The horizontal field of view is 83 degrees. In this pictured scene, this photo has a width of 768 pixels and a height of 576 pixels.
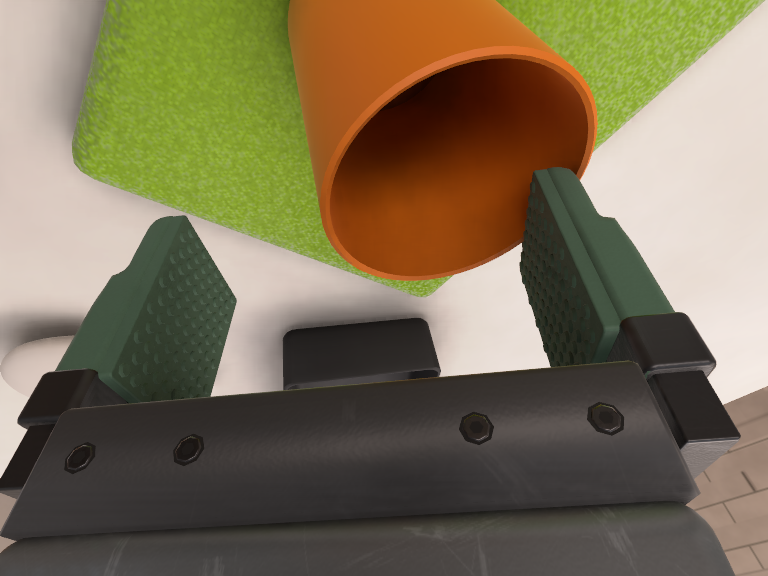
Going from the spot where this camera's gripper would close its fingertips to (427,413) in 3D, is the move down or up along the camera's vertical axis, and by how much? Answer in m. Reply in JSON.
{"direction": "down", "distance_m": 0.032}

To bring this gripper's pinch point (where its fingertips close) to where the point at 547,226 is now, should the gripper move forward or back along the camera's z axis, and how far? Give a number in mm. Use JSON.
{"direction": "back", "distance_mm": 28}

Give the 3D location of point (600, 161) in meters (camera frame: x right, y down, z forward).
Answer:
(0.132, -0.077, 0.263)

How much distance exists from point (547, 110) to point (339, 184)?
0.063m

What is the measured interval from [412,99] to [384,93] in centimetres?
10.5

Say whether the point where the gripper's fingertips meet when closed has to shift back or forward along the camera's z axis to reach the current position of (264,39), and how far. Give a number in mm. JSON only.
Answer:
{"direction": "forward", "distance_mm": 29}

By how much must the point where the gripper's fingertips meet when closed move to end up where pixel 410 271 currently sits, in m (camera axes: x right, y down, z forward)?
(0.014, 0.008, 0.001)

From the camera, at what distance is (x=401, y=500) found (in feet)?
0.185

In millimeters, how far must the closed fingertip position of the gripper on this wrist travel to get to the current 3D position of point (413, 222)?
23

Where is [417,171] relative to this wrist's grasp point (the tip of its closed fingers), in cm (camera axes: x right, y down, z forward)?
(1.8, -2.9, 2.8)

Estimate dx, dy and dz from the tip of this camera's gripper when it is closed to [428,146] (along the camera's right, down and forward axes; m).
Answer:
(0.023, -0.040, 0.032)

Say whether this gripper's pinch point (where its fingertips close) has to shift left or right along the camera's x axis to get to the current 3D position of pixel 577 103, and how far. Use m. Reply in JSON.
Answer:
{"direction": "right", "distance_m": 0.050}

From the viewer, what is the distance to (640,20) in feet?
0.580

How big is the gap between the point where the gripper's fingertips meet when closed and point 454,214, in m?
0.035

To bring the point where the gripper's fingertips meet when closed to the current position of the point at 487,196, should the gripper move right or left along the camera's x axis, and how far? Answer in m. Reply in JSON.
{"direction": "right", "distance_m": 0.040}

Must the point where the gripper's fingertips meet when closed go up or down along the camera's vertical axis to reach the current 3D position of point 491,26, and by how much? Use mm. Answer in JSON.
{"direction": "up", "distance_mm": 38}

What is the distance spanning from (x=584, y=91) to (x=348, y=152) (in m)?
0.084

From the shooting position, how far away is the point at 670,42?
0.186 meters

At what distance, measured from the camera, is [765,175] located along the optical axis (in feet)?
0.970

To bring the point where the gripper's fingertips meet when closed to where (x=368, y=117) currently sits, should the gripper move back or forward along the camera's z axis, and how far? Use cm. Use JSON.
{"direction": "back", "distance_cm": 4.7}
